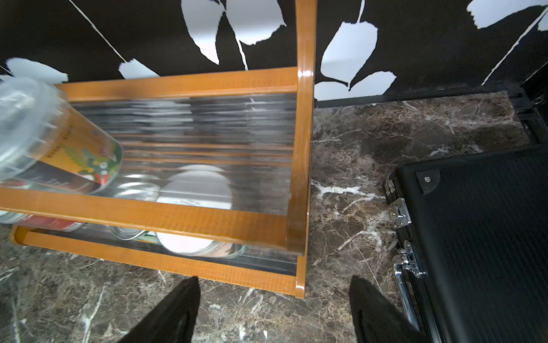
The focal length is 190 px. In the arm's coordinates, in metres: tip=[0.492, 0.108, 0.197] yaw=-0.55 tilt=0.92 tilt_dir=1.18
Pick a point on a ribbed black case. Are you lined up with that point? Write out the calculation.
Ribbed black case: at (480, 237)
Spot straight below the gripper: (296, 279)
Error right in the picture: about 0.180 m
Error up in the picture: about 0.035 m
Picture right, in the arm's axes = (cos(yaw), sin(yaw)) = (cos(-0.55), sin(-0.55)) = (0.853, -0.523)
Picture up, in the arm's axes = (-sin(yaw), cos(yaw)) = (0.523, 0.853)
Move = error right * picture right + error up * picture up = 0.180 * (0.853, -0.523) + 0.035 * (0.523, 0.853) = (0.172, -0.064) m
Target = tip + move = (0.492, 0.108) + (0.172, -0.064) = (0.664, 0.044) m
Distance to move = sqrt(0.172^2 + (-0.064)^2) = 0.184 m
Lined up (within 0.02 m)? 0.184 >= 0.02, so no
